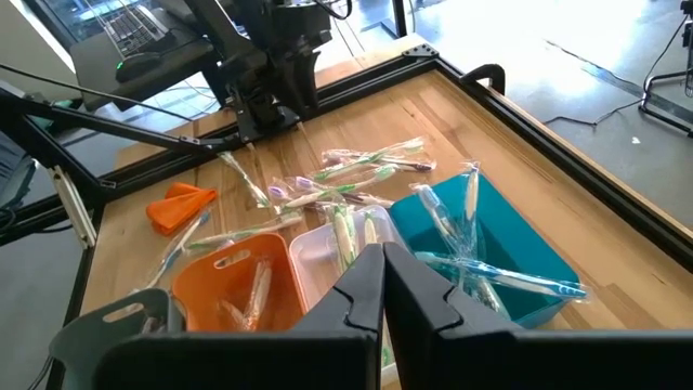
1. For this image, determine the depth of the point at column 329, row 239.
421 mm
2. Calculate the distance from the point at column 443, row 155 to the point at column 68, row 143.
2986 mm
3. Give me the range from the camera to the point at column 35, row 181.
2403 mm
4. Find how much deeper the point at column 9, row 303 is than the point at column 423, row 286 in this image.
1571 mm
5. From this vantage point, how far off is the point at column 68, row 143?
2528 mm
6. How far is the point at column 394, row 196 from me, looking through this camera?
524 mm
